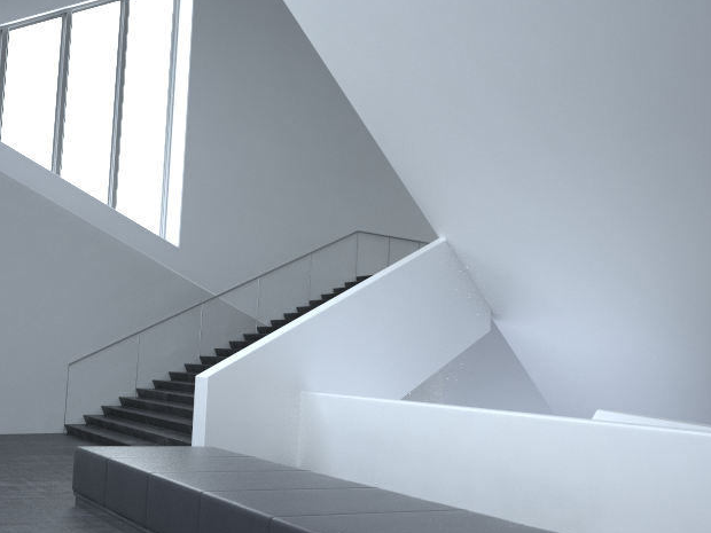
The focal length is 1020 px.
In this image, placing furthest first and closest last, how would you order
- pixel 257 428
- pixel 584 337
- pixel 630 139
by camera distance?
pixel 584 337 > pixel 257 428 > pixel 630 139

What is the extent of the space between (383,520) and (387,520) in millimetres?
21

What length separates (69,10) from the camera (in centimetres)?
1961

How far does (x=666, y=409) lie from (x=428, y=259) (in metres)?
4.47

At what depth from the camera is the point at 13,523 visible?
8814 mm

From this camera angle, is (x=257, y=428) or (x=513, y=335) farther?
(x=513, y=335)

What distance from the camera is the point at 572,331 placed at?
16.6 meters

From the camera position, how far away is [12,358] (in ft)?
59.0

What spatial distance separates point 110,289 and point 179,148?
11.3 feet

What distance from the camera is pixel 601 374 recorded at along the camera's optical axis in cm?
1722

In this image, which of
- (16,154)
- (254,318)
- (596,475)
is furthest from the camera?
(254,318)

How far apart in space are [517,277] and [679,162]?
6.29m

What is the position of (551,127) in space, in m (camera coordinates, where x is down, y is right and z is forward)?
(-1.60, 2.25, 11.77)

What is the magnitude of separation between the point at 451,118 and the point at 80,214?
28.1 ft

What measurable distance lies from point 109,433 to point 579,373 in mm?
8162

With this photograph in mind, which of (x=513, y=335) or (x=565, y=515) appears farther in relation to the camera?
(x=513, y=335)

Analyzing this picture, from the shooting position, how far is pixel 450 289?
17686mm

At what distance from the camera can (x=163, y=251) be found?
20.4 m

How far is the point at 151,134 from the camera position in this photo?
2104 cm

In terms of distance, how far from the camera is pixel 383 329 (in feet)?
52.6

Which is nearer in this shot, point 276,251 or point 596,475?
point 596,475

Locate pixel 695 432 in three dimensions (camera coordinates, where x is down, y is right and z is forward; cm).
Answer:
(132, 270, 822)

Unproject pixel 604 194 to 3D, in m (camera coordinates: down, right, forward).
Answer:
(-0.86, 2.94, 12.10)
